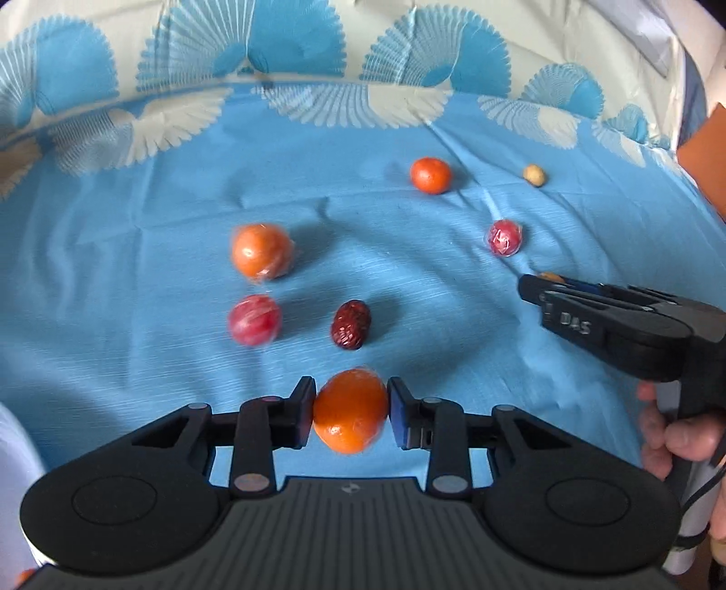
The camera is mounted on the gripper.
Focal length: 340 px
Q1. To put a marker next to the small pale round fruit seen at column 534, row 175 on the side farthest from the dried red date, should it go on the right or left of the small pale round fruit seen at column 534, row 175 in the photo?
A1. right

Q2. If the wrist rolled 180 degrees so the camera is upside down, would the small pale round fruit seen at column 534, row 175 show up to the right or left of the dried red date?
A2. left

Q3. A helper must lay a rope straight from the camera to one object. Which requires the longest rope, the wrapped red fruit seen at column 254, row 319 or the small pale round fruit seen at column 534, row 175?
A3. the small pale round fruit

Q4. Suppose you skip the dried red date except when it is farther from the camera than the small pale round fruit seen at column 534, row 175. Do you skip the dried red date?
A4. yes

